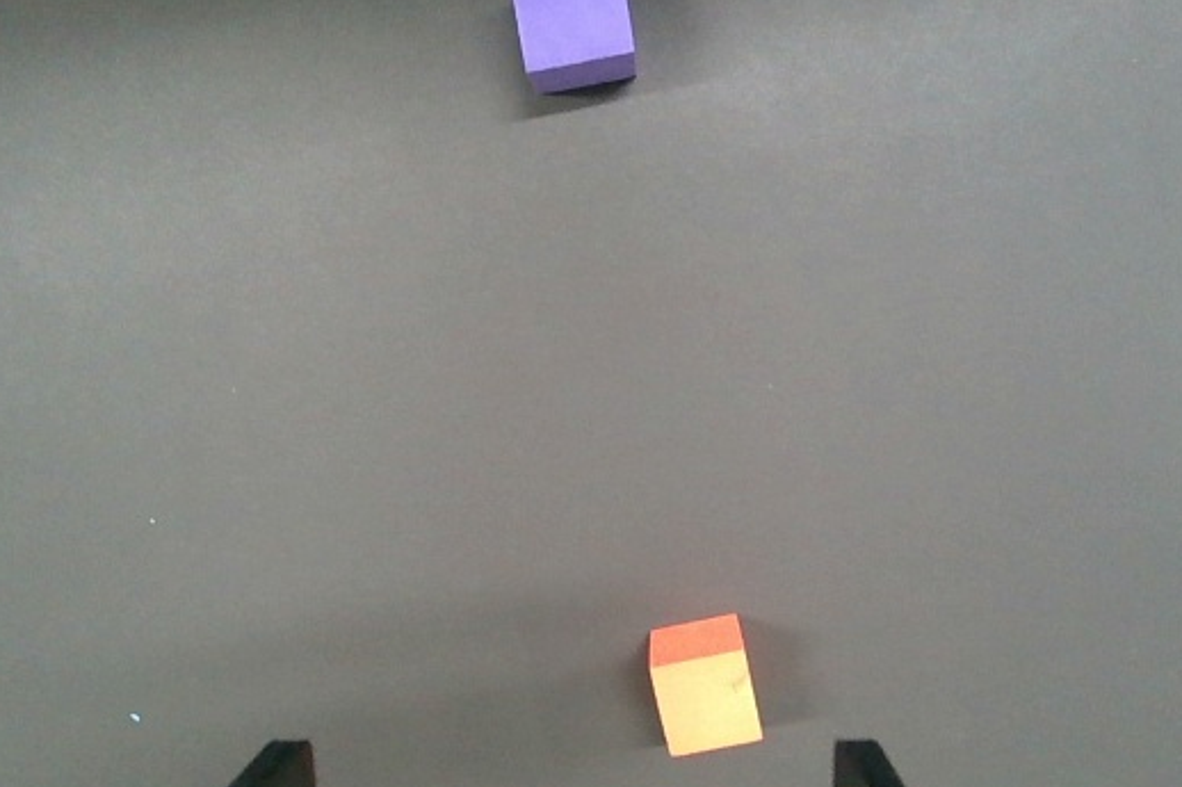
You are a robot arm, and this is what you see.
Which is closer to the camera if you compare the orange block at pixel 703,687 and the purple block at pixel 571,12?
The purple block
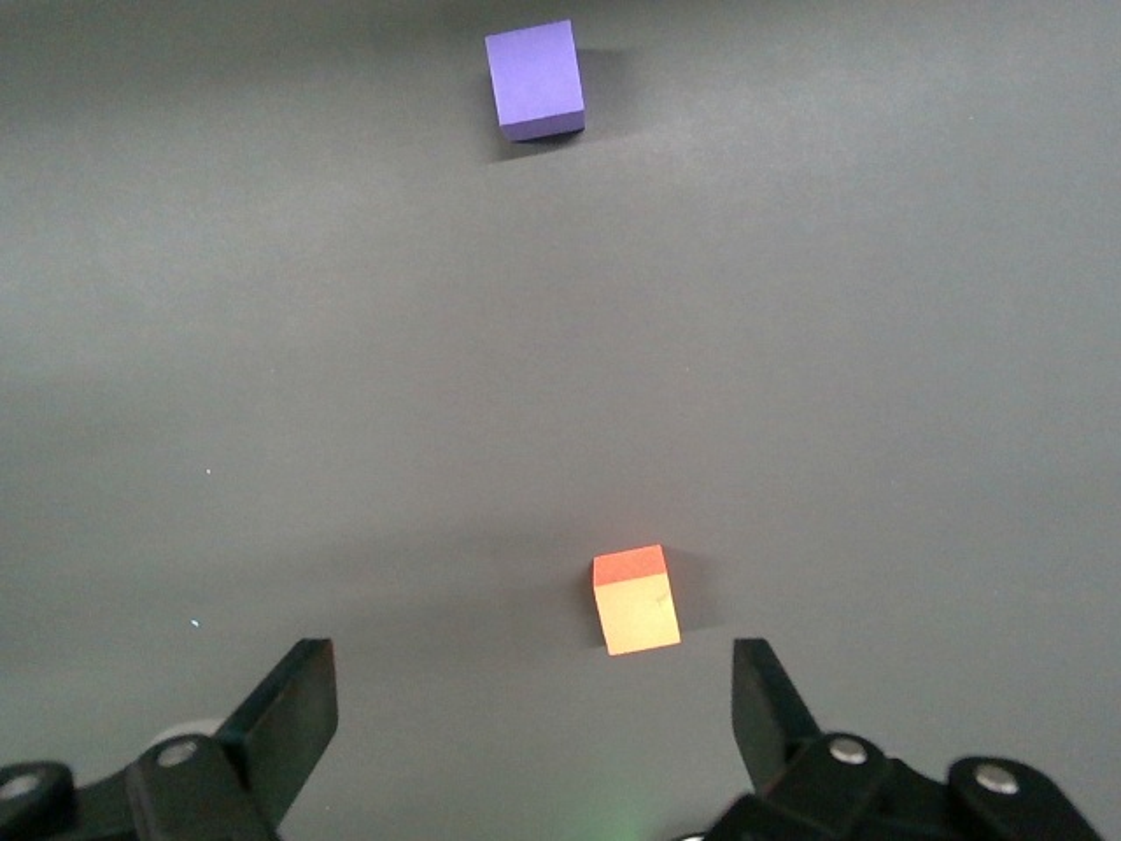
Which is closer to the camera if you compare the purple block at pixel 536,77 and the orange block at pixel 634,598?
The purple block
